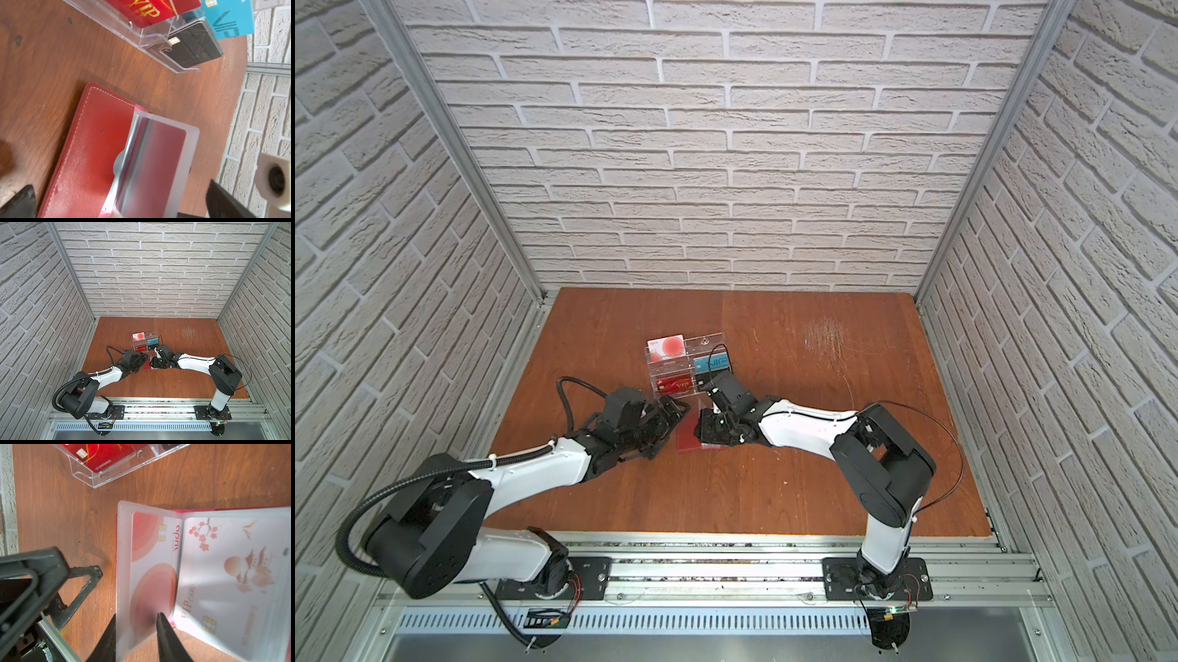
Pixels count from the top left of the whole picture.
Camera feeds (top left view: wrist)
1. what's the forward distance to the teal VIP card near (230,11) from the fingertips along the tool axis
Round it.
11 cm forward.
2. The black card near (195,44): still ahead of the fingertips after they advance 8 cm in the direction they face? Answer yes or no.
yes
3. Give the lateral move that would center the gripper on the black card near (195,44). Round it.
Looks like 7 cm to the right.
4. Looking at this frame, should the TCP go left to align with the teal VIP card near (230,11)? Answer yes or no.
no
